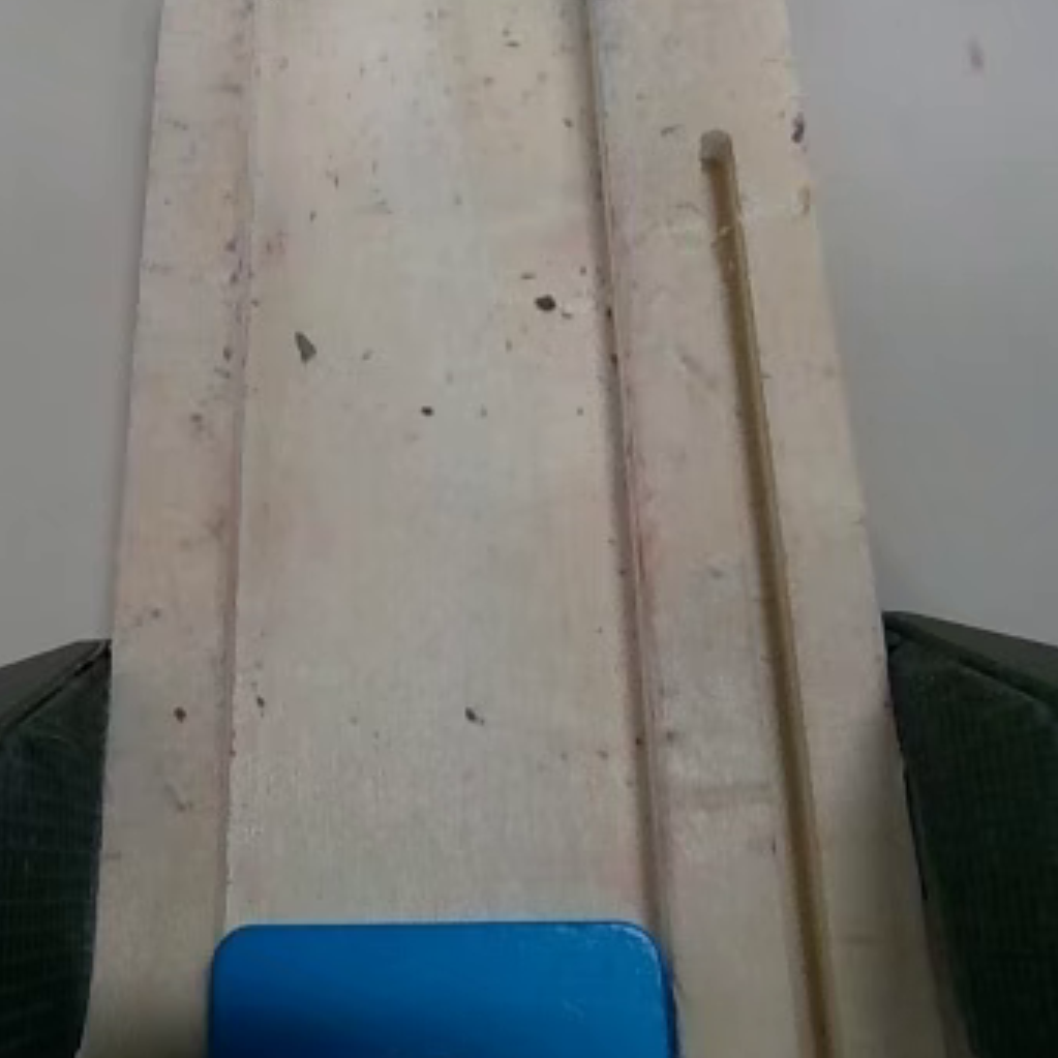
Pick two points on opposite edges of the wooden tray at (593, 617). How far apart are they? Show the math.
Physical size ≈ 6.1 cm
Edge pixels: (119, 617), (873, 617)
Apparent size = 873 − 119 = 754 px
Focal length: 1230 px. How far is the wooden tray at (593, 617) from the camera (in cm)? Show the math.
Distance from the camera = focal length × physical size ÷ apparent size = 1230 × 6.1 ÷ 754 = 10.0 cm
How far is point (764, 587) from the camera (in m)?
0.100
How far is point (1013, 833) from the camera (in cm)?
8.0
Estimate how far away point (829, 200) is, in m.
0.119
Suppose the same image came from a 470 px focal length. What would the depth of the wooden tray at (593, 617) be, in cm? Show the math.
Distance from the camera = focal length × physical size ÷ apparent size = 470 × 6.1 ÷ 754 = 3.8 cm
